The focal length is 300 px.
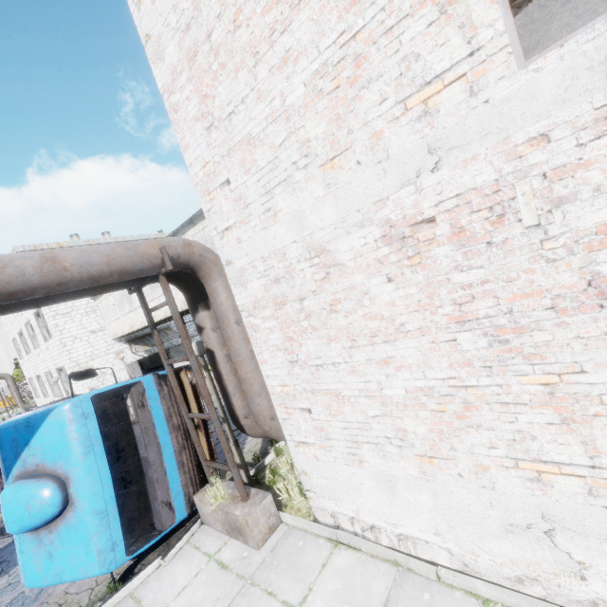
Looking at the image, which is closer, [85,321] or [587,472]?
[587,472]

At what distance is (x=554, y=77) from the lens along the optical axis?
2105mm

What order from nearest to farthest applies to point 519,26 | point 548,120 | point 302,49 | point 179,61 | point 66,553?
point 548,120 < point 302,49 < point 179,61 < point 66,553 < point 519,26

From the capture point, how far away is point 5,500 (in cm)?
477

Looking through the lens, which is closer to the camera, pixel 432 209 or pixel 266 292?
pixel 432 209

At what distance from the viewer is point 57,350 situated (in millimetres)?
19141

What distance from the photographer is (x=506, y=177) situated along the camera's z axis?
240cm

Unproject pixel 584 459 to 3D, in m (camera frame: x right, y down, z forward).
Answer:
(2.39, 1.33, 2.58)

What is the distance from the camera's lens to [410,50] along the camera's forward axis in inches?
101

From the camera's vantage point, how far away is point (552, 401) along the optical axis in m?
2.61

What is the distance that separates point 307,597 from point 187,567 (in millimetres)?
2399

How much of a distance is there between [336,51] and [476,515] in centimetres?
502

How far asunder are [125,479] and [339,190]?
736cm

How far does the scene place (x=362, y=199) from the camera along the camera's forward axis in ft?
10.4

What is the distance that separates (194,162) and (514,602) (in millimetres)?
6593

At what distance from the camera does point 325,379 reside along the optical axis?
4.13 metres

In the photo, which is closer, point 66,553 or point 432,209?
point 432,209

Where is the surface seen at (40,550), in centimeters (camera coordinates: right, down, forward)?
(-425, 399, 491)

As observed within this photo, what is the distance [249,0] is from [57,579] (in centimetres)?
852

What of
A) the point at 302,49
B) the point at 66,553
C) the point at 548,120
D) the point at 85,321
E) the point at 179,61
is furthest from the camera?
the point at 85,321

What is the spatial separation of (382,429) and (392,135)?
3.28 meters

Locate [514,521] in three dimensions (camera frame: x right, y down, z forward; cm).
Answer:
(214, 221, 308)

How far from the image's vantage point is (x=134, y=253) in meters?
4.60
